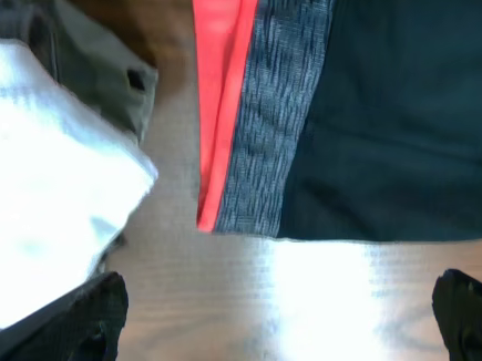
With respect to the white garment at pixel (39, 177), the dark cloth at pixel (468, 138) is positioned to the right in the frame.
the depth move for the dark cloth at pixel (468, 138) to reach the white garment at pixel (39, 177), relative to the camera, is closer
